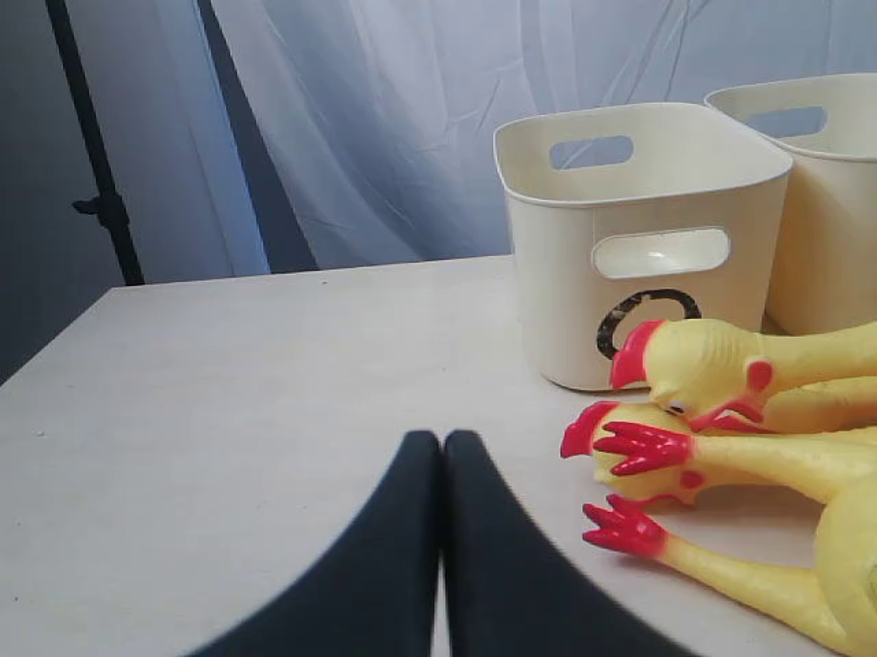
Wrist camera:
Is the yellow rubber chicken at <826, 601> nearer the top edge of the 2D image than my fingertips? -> no
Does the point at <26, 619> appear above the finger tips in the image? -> no
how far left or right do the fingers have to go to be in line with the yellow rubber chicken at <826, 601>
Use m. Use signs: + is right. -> 0.150
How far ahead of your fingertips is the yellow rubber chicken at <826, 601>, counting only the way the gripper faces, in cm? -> 10.6
